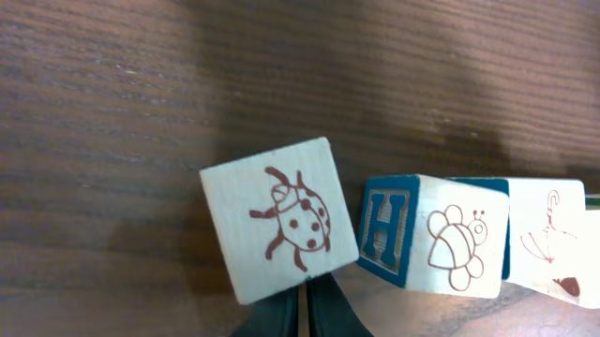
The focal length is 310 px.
**quick one: does the cube at (547, 199) move right or left to get to the ladybird block at (274, 191)?
a) right
b) left**
b

**The gripper's maximum opening is 0.072 meters. Is the ladybird block at (274, 191) too wide to go between the fingers?
a) No
b) Yes**
a

